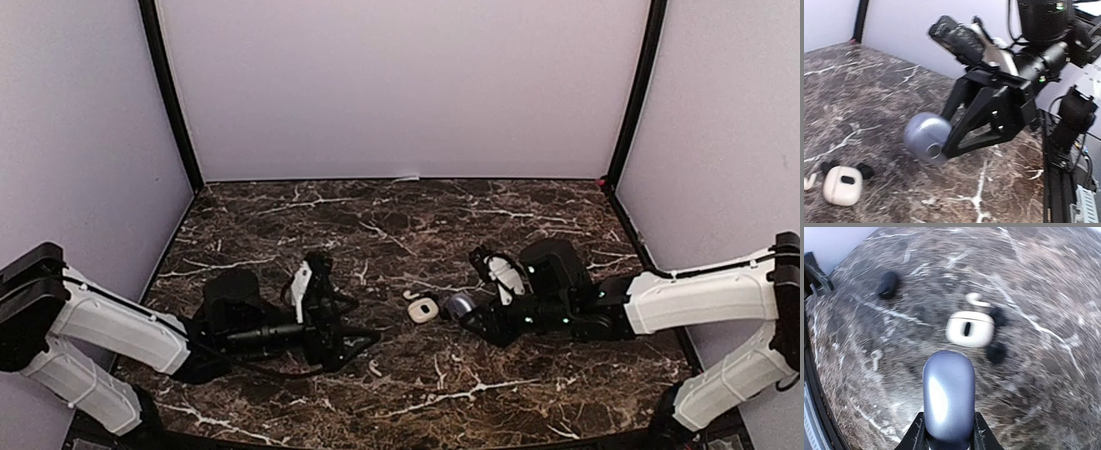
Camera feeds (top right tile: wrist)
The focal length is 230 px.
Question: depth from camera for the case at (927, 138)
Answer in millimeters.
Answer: Roughly 226mm.

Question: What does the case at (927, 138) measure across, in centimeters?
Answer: Probably around 4.4cm.

